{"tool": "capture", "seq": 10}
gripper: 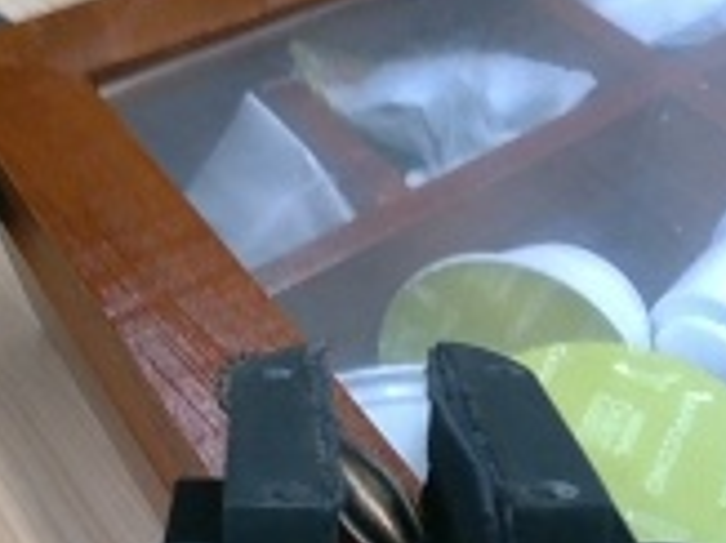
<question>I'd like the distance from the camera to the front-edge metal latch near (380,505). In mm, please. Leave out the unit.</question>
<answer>95</answer>
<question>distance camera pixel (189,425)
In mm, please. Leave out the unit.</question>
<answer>121</answer>
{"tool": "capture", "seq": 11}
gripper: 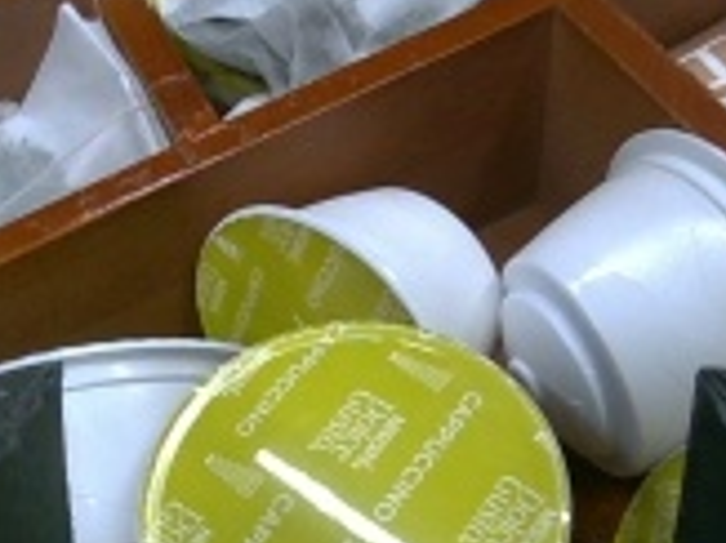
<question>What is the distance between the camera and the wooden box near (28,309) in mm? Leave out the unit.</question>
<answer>153</answer>
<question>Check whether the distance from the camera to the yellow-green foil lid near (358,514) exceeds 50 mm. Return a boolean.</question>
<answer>true</answer>
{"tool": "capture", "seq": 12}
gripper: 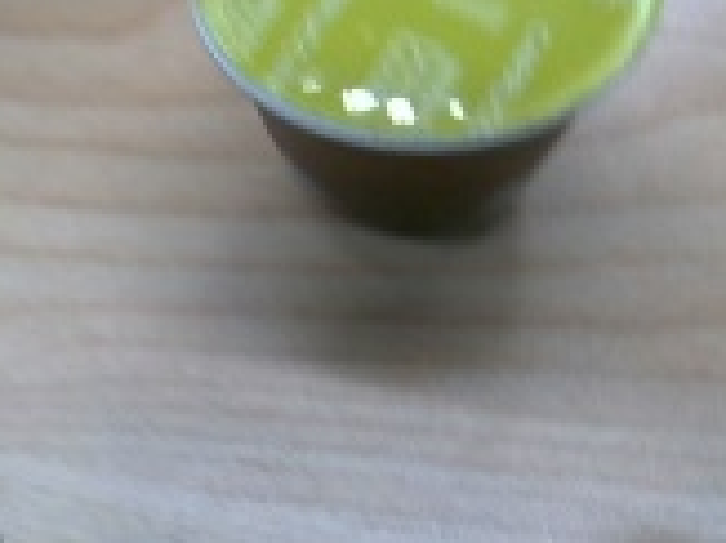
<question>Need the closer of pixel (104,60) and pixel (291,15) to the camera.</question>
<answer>pixel (291,15)</answer>
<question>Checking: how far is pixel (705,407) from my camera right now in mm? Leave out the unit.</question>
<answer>124</answer>
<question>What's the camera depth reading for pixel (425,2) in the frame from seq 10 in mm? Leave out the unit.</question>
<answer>220</answer>
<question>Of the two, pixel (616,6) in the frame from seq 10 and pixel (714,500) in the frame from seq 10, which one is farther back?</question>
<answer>pixel (616,6) in the frame from seq 10</answer>
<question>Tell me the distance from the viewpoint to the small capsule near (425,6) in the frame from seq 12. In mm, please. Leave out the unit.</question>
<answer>110</answer>
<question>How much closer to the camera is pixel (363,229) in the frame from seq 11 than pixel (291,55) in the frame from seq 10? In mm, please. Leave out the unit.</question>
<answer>59</answer>
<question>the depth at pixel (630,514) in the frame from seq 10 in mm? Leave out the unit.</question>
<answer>122</answer>
